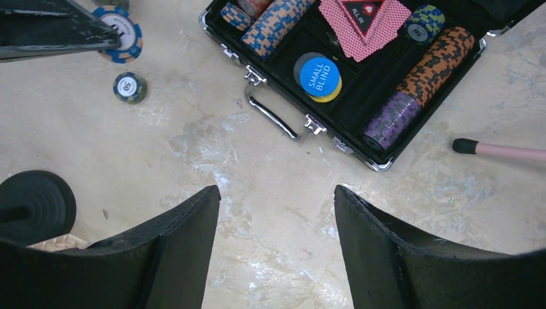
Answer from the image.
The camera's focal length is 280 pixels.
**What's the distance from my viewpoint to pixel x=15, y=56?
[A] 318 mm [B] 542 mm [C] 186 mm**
C

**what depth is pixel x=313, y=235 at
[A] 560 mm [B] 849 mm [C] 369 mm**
C

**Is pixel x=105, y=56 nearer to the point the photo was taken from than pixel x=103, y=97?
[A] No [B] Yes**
B

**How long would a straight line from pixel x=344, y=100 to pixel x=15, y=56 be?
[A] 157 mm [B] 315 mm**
B

